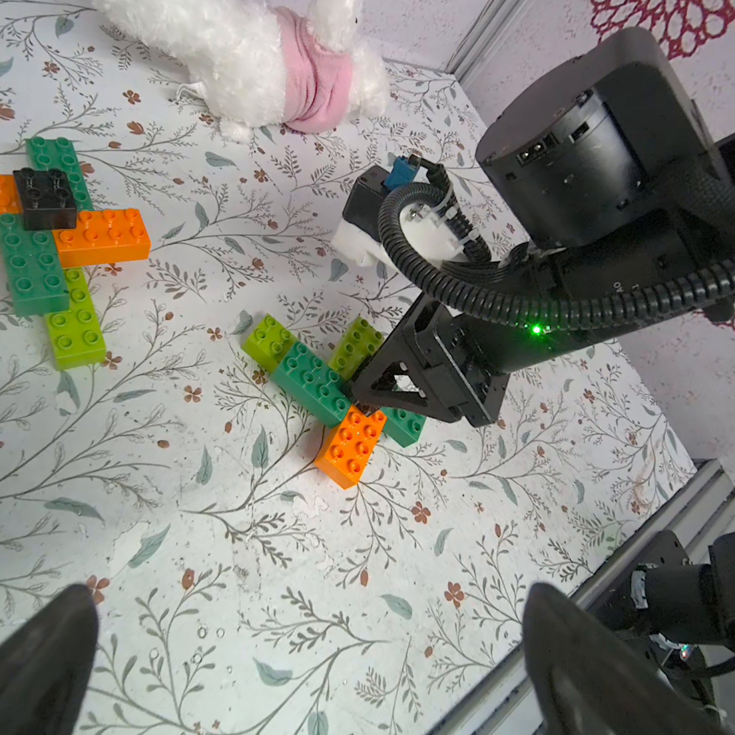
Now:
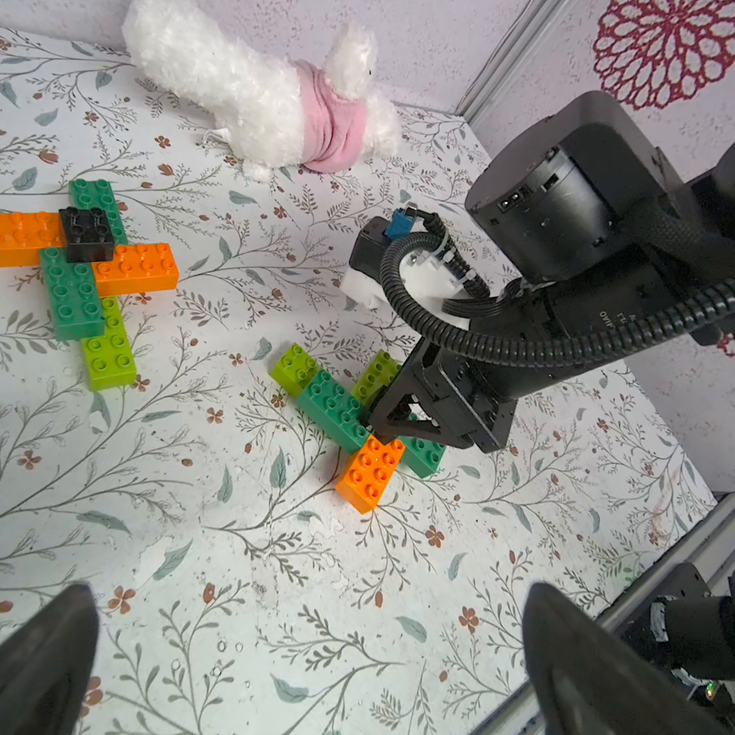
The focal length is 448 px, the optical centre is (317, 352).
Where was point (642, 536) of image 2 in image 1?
[625, 505]
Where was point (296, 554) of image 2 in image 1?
[279, 535]
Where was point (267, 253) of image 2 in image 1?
[247, 220]
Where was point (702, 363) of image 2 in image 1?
[688, 332]
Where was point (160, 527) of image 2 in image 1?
[135, 513]
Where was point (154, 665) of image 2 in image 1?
[131, 655]
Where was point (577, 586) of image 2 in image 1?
[561, 557]
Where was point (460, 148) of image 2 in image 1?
[450, 108]
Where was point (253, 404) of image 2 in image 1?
[234, 381]
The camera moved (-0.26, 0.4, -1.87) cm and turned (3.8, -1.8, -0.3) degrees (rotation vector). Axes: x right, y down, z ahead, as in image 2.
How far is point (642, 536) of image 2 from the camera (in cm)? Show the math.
In image 1: (625, 505)
Lens distortion: small, but non-square pixels can throw off triangulation
Depth ≈ 49.9 cm
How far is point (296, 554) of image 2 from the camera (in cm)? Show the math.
In image 1: (279, 535)
Lens distortion: small, but non-square pixels can throw off triangulation
Depth ≈ 33.2 cm
